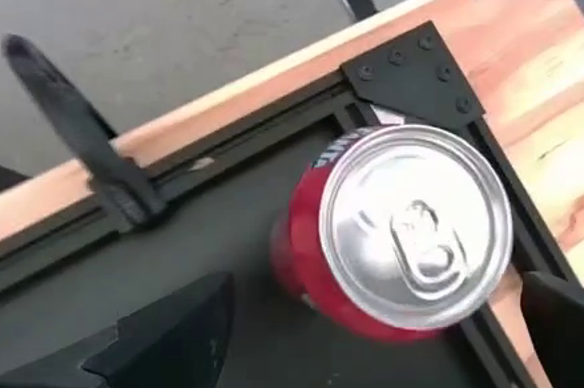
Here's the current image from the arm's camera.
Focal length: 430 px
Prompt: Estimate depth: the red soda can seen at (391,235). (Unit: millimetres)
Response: Roughly 112 millimetres.

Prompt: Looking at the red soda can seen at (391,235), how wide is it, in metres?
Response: Probably around 0.063 metres.

